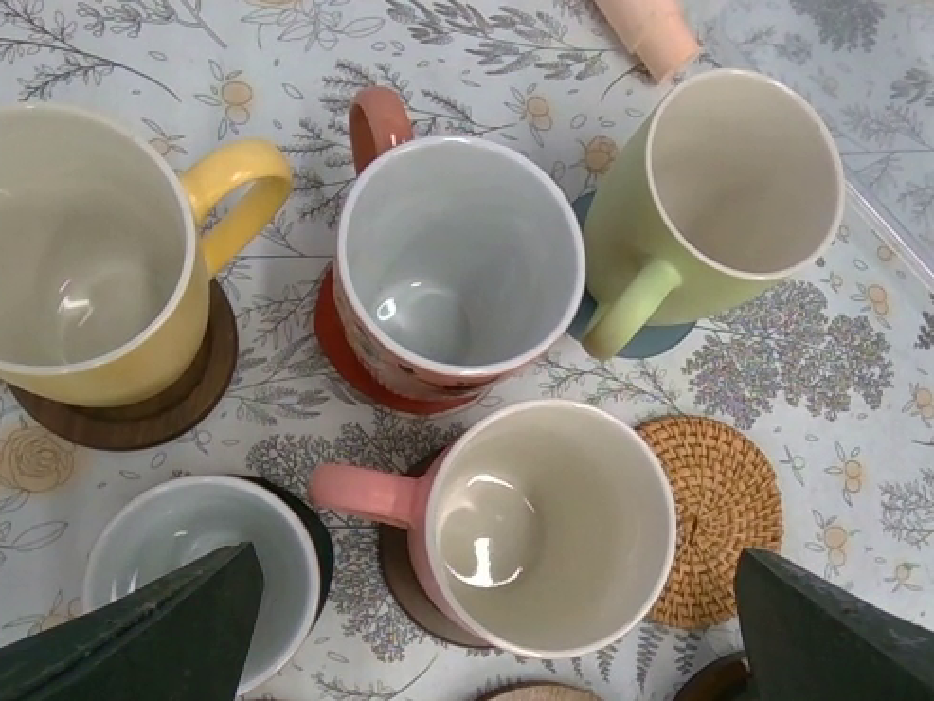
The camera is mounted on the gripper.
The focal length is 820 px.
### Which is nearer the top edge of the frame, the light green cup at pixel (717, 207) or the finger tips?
The light green cup at pixel (717, 207)

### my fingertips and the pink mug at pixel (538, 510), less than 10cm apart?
No

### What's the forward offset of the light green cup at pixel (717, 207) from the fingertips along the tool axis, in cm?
Roughly 24.2cm

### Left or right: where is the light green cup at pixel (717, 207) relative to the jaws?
Right

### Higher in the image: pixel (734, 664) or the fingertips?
The fingertips

